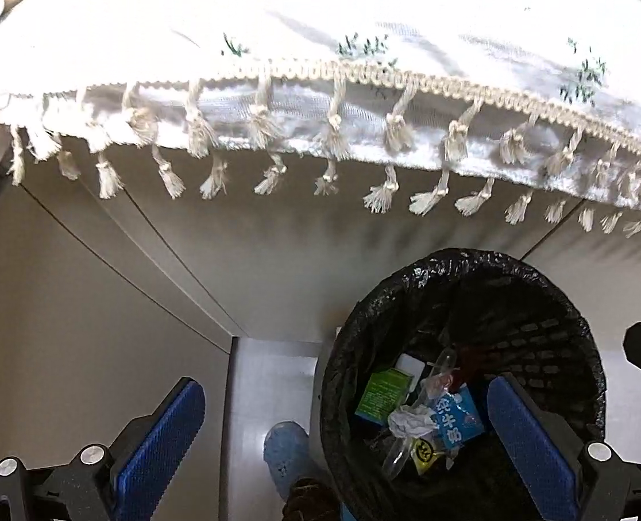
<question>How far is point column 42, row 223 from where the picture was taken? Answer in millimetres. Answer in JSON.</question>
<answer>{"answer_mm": 219}</answer>
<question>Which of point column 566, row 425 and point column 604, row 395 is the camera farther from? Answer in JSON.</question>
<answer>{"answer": "point column 604, row 395"}</answer>
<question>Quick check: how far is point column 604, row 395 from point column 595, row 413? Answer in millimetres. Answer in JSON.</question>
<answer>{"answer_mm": 21}</answer>
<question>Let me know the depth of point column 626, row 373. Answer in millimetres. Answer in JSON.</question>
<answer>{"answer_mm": 798}</answer>
